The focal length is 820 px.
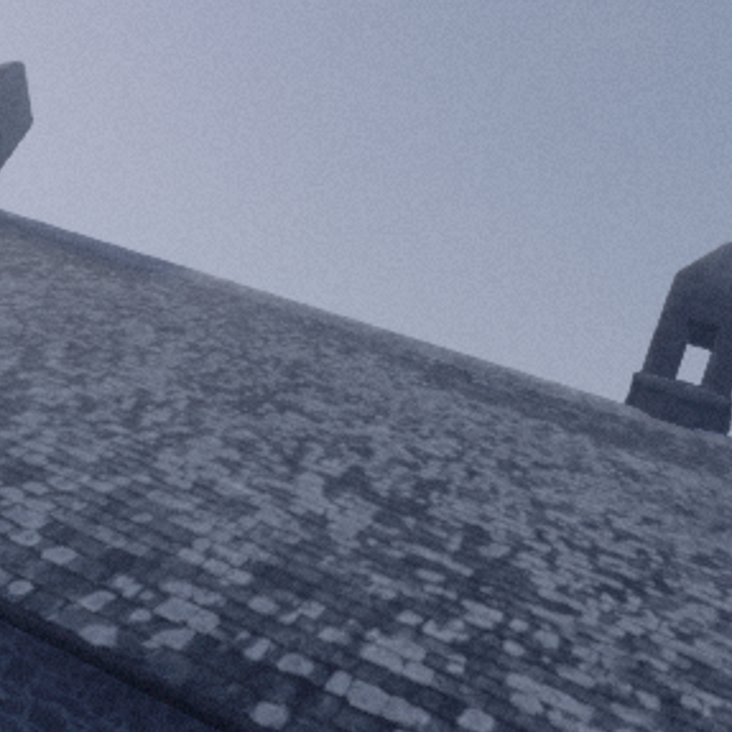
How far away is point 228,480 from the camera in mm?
11437

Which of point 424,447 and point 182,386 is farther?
point 182,386

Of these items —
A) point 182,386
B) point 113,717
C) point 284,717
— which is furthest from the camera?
point 182,386

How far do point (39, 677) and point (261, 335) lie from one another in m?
8.31

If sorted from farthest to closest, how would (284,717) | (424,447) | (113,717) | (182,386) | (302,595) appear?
(182,386), (424,447), (302,595), (113,717), (284,717)

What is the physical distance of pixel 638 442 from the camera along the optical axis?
13.8m

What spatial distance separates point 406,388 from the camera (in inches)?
582

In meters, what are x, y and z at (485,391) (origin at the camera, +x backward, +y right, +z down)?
(-15.05, 2.31, 0.49)

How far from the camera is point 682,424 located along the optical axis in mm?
13983

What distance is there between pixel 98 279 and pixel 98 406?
18.9 ft

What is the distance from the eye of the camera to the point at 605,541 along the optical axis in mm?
10906

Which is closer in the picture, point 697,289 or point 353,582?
point 353,582

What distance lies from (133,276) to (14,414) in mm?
6325

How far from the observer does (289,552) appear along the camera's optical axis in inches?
399

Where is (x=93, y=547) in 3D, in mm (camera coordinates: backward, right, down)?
(-10082, -3003, 2067)

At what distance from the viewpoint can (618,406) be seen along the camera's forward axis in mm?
14494

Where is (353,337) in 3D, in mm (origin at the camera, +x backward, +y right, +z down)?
(-16621, -132, -557)

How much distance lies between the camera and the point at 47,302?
1651cm

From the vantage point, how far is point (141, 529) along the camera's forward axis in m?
10.4

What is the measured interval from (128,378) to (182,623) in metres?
5.79

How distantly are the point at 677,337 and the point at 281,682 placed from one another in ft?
32.6

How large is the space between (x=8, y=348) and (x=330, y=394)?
5.25 meters

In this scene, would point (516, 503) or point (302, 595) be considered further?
point (516, 503)
